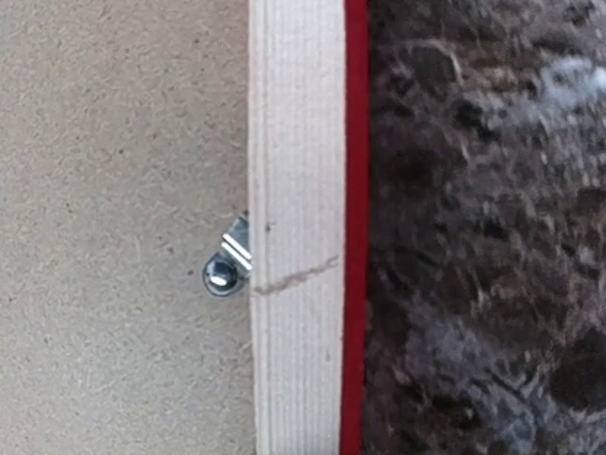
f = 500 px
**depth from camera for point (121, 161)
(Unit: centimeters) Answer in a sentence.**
The camera is separated from point (121, 161) by 10.1 centimeters.

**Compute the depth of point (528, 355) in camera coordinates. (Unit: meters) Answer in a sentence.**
The depth of point (528, 355) is 0.086 meters.

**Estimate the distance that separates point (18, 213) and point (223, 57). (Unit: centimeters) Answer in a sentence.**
The 3D distance between point (18, 213) and point (223, 57) comes to 6.4 centimeters.

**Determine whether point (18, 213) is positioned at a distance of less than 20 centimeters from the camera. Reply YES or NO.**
YES.

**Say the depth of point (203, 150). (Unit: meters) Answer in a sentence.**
The estimated depth of point (203, 150) from the camera is 0.096 meters.

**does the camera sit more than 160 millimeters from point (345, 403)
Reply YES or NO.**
NO.

